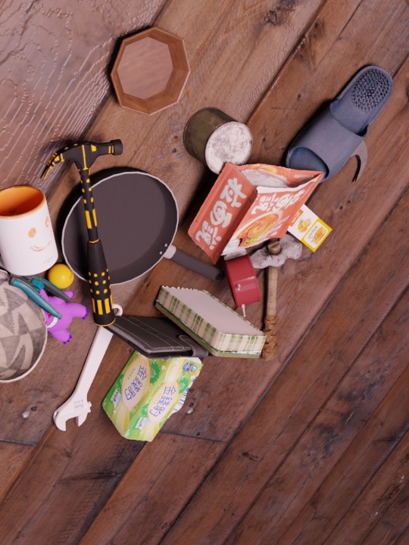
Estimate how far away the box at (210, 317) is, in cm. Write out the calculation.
Edges: (163, 286), (257, 357)
Physical size ≈ 21.2 cm
Size in the image = √((257 − 163)² + (357 − 286)²) = 118 px
Focal length ≈ 690 px
Distance = focal length × physical size / size in the image = 690 × 21.2 / 118 = 124.0 cm
